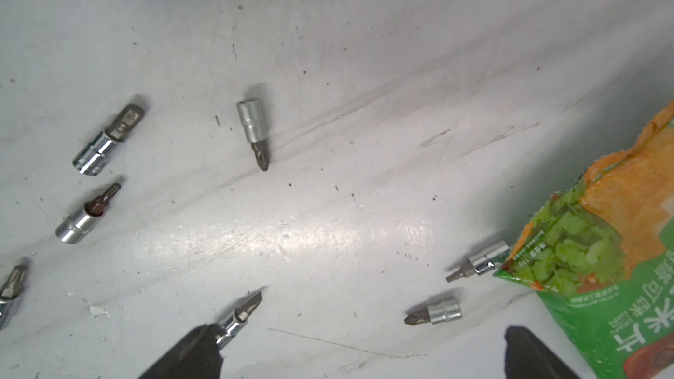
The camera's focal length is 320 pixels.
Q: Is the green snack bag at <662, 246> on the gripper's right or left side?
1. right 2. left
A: 1.
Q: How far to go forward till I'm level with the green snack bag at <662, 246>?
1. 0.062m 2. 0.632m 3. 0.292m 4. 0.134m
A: 1.
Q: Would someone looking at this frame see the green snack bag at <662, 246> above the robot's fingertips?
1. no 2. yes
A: 2.
